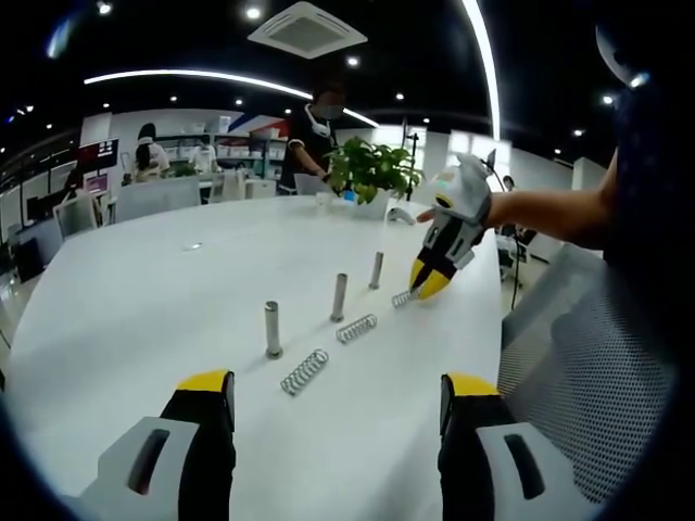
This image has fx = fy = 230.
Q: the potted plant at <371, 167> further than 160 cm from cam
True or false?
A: False
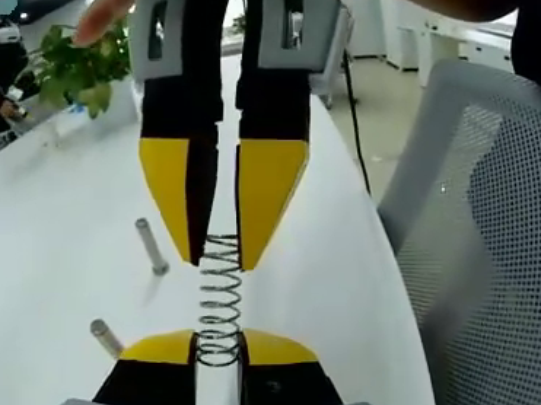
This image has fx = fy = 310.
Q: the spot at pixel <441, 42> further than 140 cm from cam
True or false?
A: True
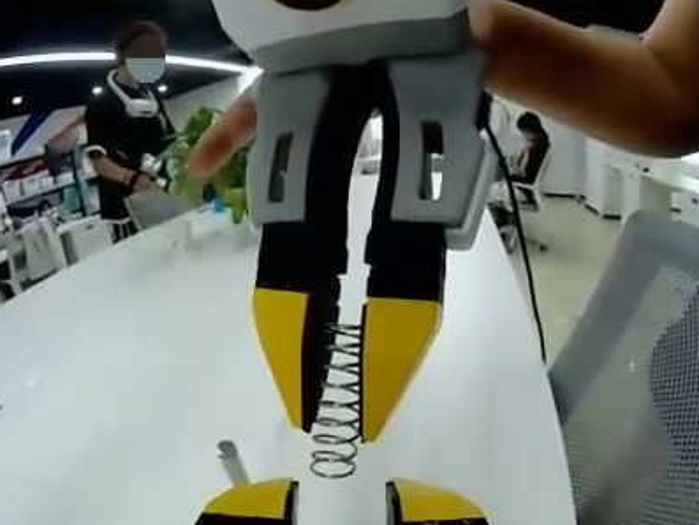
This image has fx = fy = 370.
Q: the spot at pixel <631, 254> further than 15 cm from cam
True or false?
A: True
